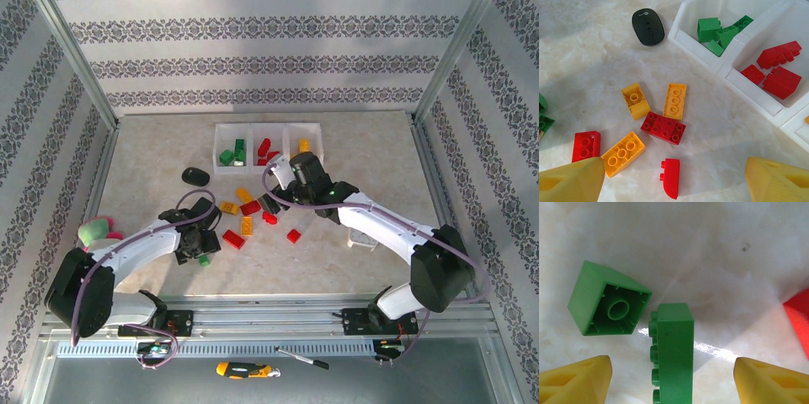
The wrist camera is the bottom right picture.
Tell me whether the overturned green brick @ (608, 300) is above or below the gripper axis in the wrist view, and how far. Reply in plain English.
Aligning the fingers with the overturned green brick @ (608, 300), as seen in the wrist camera, takes a vertical move of 35 mm up.

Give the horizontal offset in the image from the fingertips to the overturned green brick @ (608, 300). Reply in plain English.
The off-center distance of the overturned green brick @ (608, 300) from the gripper centerline is 34 mm to the left.

